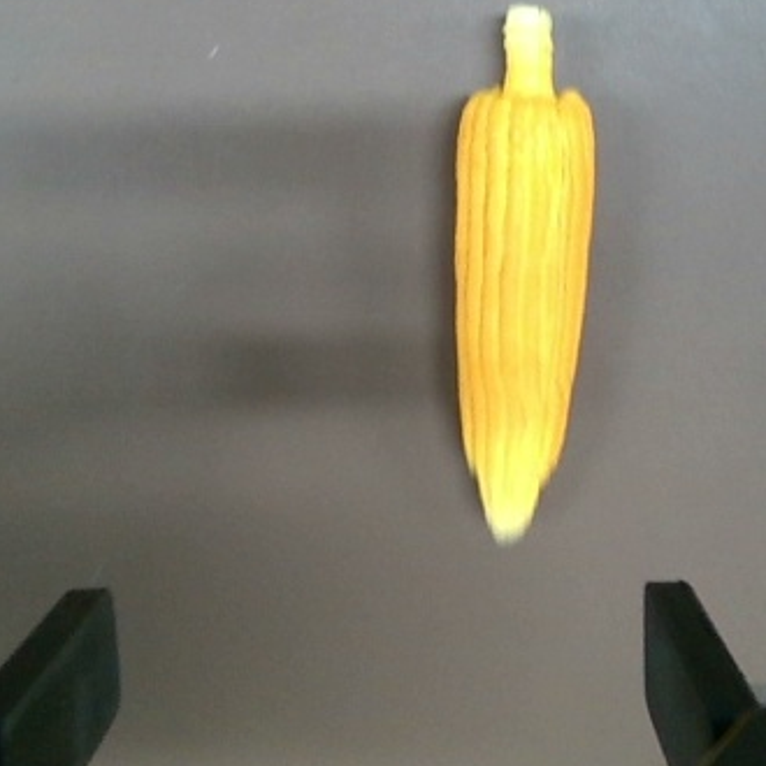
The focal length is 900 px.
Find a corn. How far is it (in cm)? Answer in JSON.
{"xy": [525, 142], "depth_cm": 29.9}
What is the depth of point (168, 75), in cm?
34.8
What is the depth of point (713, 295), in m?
0.357
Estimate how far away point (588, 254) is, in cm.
35.6
